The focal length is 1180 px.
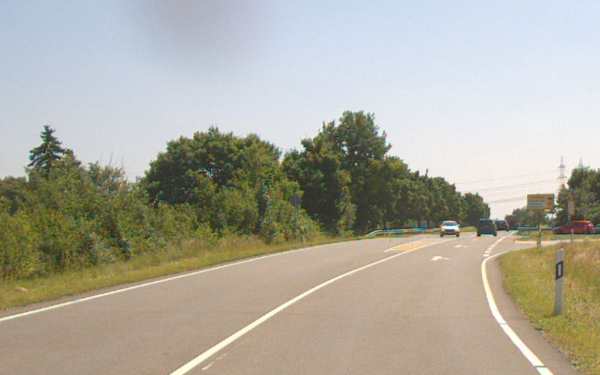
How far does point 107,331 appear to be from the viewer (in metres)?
16.2

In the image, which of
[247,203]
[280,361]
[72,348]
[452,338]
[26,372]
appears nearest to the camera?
[26,372]

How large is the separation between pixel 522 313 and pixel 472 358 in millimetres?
6824

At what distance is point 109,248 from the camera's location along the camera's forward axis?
4065cm

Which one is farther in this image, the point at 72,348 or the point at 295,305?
the point at 295,305

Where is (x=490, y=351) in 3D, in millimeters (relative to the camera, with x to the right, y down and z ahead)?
(2252, 1847, 13841)

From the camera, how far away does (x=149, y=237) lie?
4799 centimetres

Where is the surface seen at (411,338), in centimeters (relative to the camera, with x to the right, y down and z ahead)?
(145, 187, 1527)

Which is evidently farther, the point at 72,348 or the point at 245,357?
the point at 72,348

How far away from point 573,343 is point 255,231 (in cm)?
5832

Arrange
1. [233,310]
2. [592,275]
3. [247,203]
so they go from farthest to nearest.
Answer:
[247,203] → [592,275] → [233,310]

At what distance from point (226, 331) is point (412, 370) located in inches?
180

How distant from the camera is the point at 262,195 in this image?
72.6m

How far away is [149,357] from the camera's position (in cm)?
1289

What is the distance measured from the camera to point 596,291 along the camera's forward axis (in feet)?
84.5

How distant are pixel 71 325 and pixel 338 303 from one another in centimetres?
634

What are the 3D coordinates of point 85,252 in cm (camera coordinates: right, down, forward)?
(-657, 191, 3709)

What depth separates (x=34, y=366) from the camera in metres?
12.2

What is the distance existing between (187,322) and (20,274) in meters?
13.8

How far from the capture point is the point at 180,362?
12.6m

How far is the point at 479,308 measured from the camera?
66.3ft

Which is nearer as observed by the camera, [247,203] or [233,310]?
[233,310]

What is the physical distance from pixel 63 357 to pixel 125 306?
753cm
